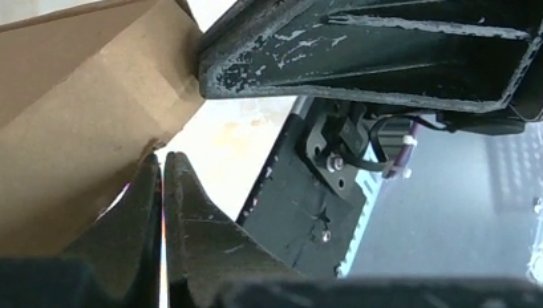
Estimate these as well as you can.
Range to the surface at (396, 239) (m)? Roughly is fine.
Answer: 0.54
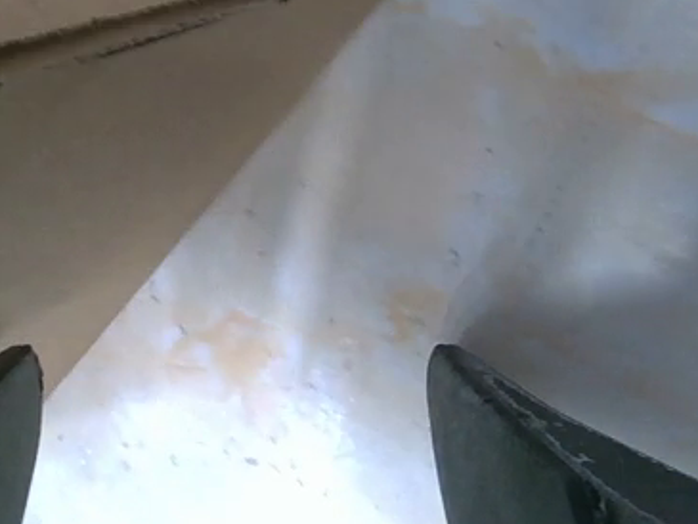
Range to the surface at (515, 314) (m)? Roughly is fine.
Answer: 0.14
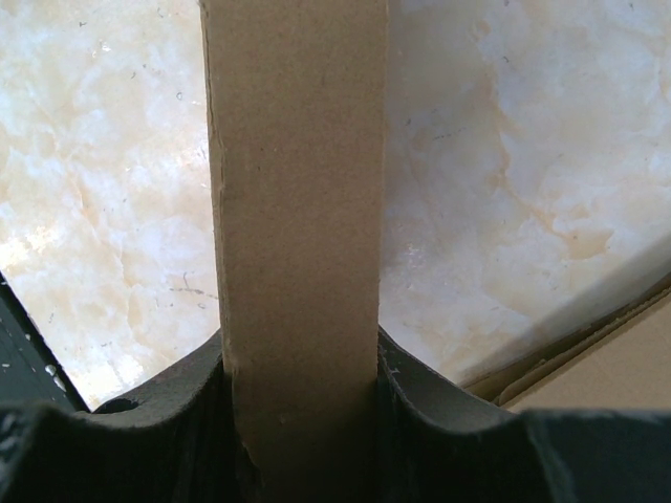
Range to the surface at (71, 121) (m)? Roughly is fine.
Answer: 0.21
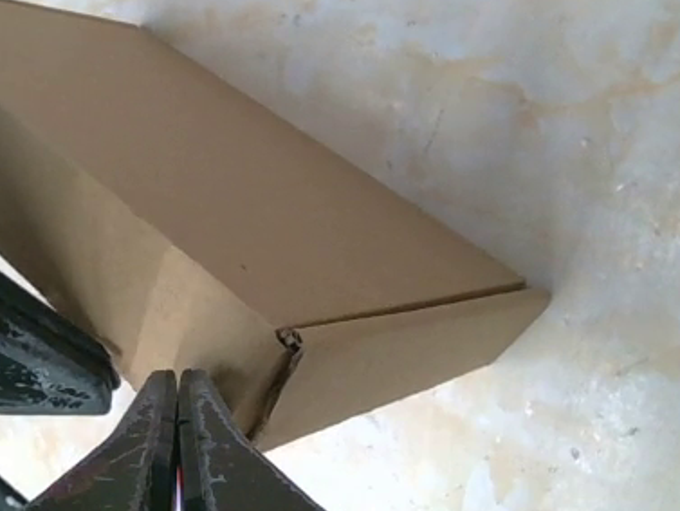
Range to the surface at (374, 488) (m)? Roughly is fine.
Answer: 0.28
